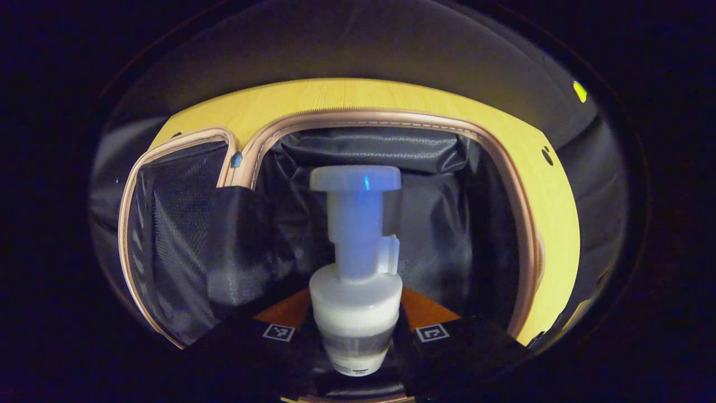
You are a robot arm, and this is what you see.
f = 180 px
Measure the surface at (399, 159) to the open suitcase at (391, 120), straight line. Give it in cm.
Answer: It comes to 4.3cm.
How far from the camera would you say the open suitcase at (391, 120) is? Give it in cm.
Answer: Roughly 14.1cm from the viewpoint.
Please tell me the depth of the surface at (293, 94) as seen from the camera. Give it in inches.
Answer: About 9.2in from the camera.
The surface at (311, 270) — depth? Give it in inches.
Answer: 5.8in from the camera.
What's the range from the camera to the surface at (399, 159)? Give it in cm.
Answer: It's roughly 16.3cm from the lens.
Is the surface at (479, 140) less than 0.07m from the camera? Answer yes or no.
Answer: no
